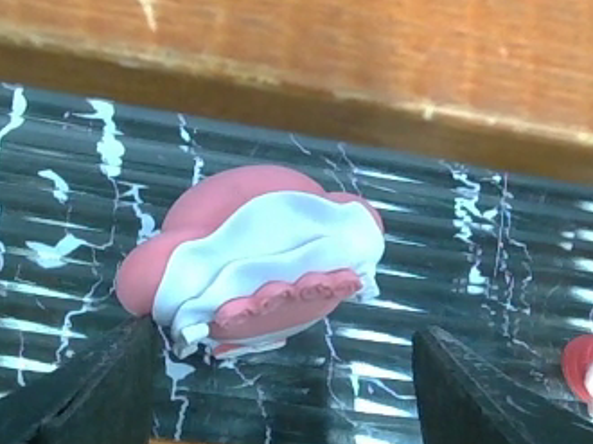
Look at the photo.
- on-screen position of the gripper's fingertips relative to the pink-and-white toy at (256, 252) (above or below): below
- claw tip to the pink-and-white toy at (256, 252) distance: 24 mm
